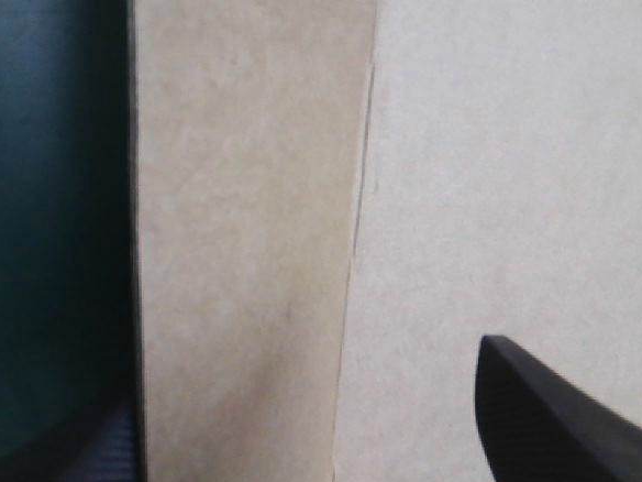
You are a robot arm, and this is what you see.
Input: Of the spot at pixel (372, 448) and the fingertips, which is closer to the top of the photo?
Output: The fingertips.
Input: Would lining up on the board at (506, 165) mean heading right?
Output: Yep.
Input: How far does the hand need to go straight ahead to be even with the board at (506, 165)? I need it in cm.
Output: 10.5 cm.
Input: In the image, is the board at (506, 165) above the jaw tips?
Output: Yep.
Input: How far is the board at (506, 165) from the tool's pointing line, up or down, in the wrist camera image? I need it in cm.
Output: Up: 2.3 cm.
